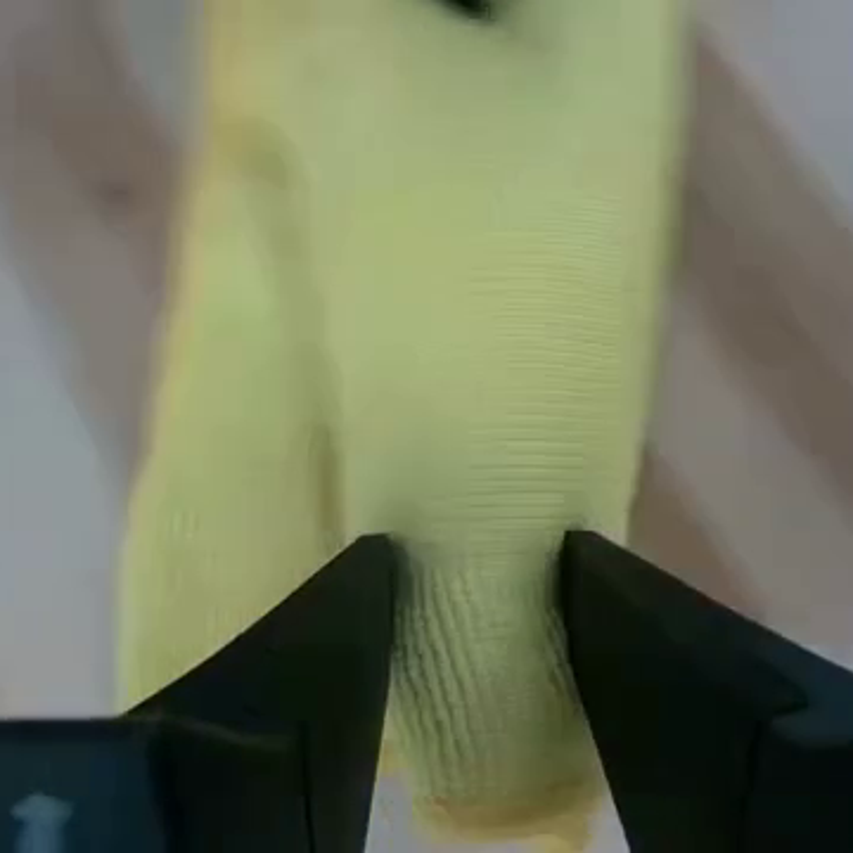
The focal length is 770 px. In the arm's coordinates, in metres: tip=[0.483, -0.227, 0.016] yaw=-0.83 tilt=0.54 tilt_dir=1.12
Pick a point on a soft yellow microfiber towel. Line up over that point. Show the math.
Soft yellow microfiber towel: pixel (406, 382)
Where the gripper would land: (470, 568)
Error right in the picture ≈ -0.007 m
Error up in the picture ≈ 0.024 m
Picture right, in the arm's axes = (cos(yaw), sin(yaw)) = (cos(-0.83), sin(-0.83)) = (0.675, -0.738)
Picture up, in the arm's axes = (-sin(yaw), cos(yaw)) = (0.738, 0.675)
Move = error right × picture right + error up × picture up = -0.007 × (0.675, -0.738) + 0.024 × (0.738, 0.675) = (0.013, 0.021) m
New position = tip + move = (0.483, -0.227) + (0.013, 0.021) = (0.496, -0.206) m
Length of the move = √(0.013² + 0.021²) = 0.025 m
Lined up before moving (within 0.02 m)? 0.025 ≥ 0.02, so no
